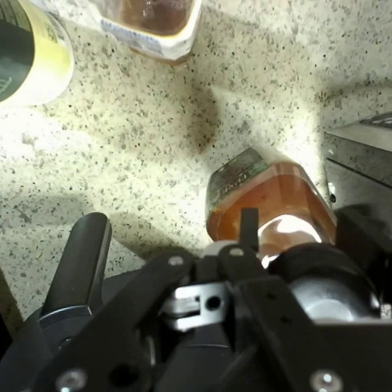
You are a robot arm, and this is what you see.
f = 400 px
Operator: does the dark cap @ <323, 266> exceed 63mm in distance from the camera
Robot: yes
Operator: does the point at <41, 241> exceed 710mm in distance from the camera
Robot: no
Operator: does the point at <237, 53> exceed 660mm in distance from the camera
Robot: no
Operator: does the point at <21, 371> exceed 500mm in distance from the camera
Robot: no
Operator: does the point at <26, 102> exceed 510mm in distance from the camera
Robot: no
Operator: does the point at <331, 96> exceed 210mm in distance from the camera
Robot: yes
